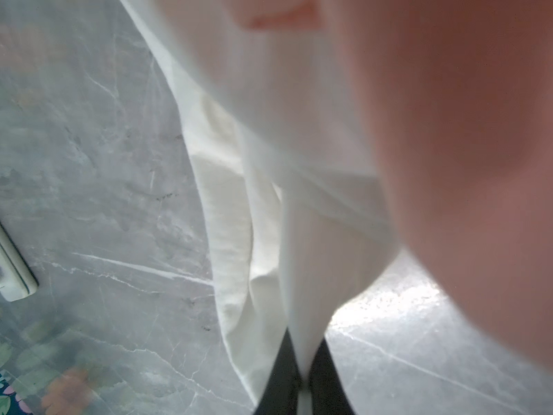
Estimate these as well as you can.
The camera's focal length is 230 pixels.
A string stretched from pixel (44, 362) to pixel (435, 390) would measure 51.3 centimetres.
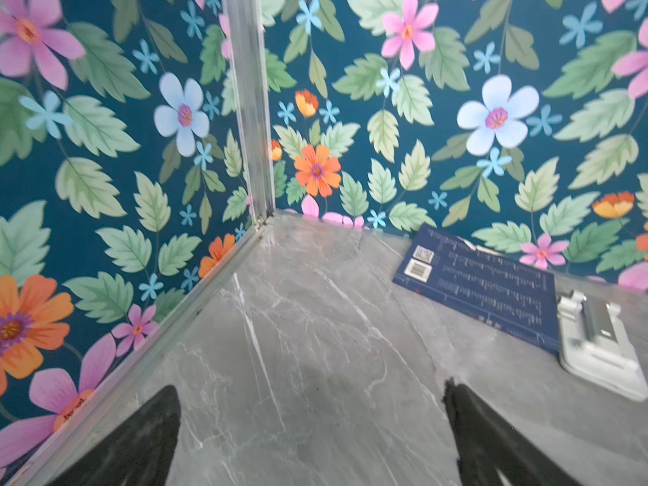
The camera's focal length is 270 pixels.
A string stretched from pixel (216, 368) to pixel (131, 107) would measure 26.8 centimetres.
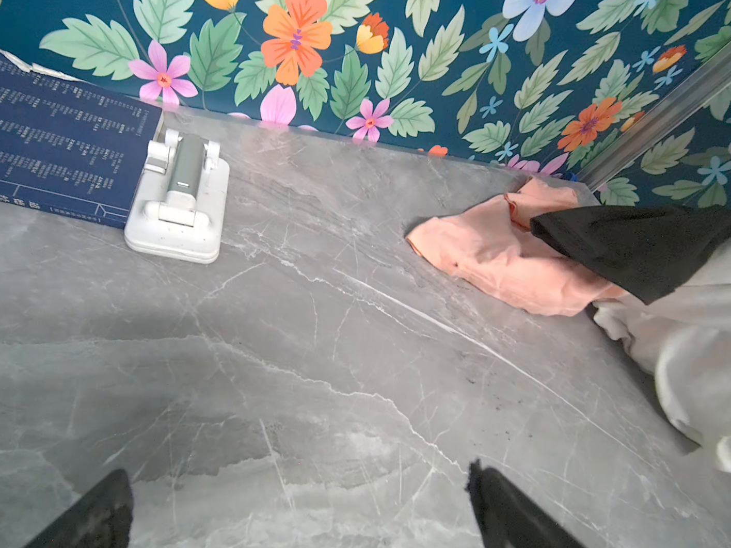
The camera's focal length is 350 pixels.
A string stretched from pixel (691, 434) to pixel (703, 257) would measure 17.4 centimetres.
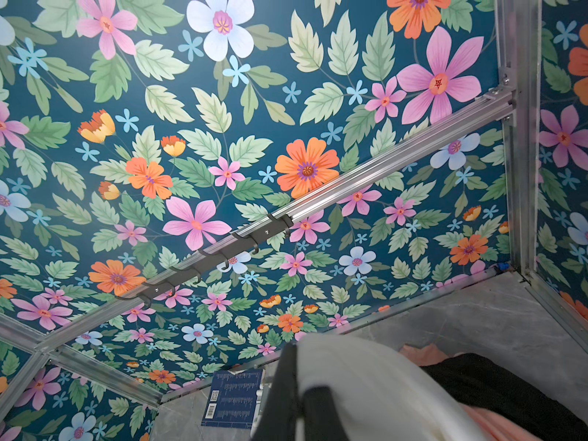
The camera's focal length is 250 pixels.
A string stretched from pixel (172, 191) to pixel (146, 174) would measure 5.0 centimetres.
